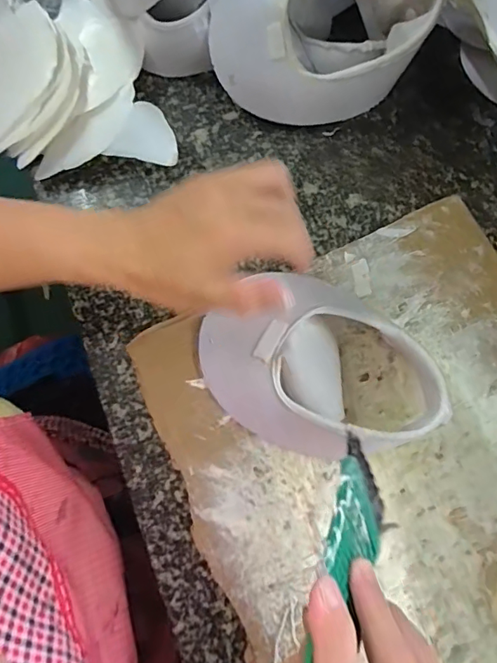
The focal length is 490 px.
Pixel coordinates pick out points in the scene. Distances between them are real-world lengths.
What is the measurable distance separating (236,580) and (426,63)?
42.8 cm

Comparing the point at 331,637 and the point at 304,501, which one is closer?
the point at 331,637

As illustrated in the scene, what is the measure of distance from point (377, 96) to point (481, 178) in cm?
10.5

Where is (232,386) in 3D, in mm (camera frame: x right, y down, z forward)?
(-9, 35, 346)

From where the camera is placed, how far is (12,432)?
0.972 ft

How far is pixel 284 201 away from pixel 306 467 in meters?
0.179

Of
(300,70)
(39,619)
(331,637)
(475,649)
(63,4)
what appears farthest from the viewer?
(63,4)

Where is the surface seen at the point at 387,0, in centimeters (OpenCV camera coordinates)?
(11.6, -27.4, 36.5)

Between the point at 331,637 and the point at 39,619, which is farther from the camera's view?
the point at 39,619

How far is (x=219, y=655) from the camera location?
1.090ft

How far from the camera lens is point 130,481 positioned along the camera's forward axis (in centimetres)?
35.5

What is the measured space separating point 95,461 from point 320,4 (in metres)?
0.429

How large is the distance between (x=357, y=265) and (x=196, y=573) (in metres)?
0.236

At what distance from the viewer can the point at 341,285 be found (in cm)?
35.5

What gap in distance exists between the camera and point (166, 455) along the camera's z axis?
0.354 m

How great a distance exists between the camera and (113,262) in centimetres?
25.7

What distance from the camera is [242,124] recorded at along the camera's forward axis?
0.393 meters

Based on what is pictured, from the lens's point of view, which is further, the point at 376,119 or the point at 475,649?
the point at 376,119

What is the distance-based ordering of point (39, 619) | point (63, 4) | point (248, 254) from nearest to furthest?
point (248, 254), point (39, 619), point (63, 4)

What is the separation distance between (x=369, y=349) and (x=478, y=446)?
0.311 feet

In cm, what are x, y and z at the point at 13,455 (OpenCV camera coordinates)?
(-12.6, 6.4, 28.4)

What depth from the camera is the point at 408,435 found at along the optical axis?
0.275 m

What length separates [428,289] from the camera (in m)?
0.346
